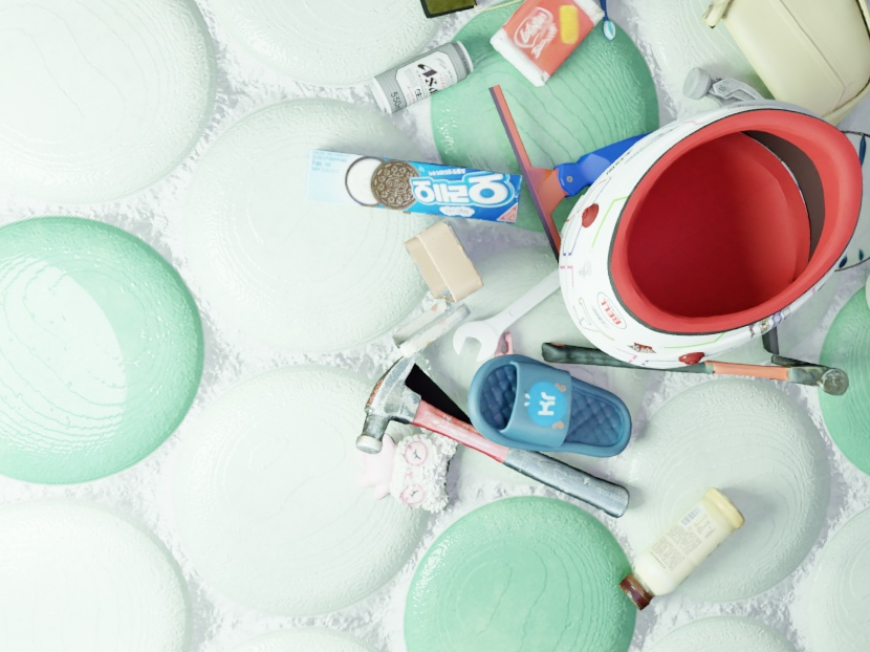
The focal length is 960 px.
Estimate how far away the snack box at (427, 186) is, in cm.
103.4
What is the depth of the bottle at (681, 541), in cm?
112.2
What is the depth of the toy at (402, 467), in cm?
105.2
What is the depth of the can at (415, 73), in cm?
103.9
